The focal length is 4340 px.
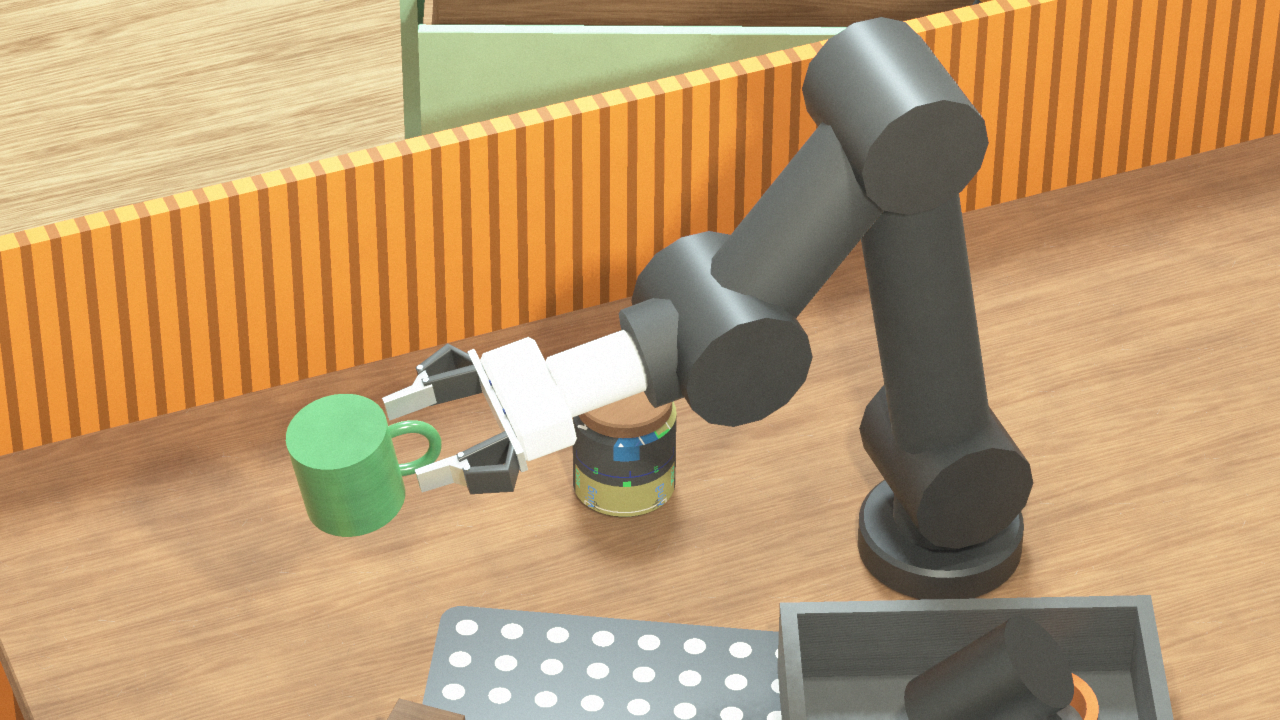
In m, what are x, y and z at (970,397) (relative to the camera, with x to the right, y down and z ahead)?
(0.266, 0.030, 3.498)

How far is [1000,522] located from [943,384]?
162mm

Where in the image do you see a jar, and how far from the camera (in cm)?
[625, 456], 362.8 cm

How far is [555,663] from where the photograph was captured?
11.627 feet

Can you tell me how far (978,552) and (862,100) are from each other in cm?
48.9

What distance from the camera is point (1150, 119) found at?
4.018 m

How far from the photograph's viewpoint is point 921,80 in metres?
3.276

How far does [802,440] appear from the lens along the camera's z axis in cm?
375.6

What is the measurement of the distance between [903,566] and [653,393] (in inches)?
13.58

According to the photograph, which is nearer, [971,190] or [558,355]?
[558,355]

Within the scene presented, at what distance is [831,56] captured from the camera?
3.322 metres

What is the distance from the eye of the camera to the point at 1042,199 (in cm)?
401.5

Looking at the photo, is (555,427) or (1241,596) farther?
(1241,596)

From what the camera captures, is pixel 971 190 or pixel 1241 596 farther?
pixel 971 190

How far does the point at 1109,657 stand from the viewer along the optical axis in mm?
3526

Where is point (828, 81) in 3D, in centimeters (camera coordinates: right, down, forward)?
(14.4, -21.3, 331.6)

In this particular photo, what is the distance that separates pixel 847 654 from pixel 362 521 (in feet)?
1.442

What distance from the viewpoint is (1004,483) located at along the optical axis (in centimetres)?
354.7
